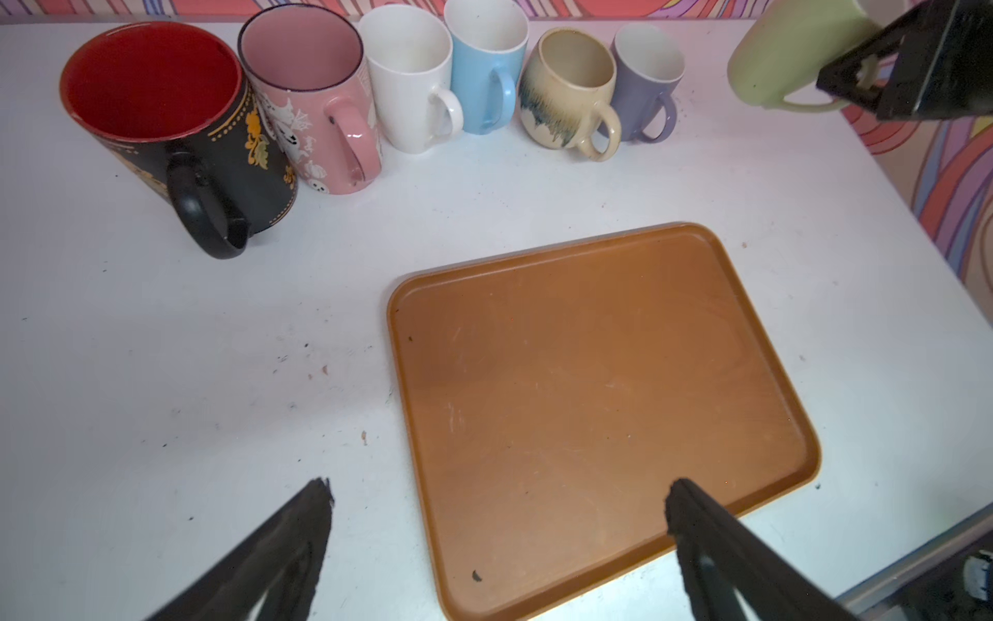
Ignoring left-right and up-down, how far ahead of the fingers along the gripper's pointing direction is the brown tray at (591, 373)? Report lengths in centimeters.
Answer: ~20.6 centimeters
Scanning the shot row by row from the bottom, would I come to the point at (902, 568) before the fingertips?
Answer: yes
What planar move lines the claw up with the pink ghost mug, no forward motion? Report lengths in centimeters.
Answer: left by 13.0 centimeters; up by 9.7 centimeters
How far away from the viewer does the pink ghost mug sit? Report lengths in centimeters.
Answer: ~25.1 centimeters
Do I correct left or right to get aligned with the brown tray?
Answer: right
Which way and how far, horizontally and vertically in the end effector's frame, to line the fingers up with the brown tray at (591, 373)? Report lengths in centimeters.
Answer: right by 8.9 centimeters; down by 11.7 centimeters
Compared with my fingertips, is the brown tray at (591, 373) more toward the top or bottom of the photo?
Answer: top
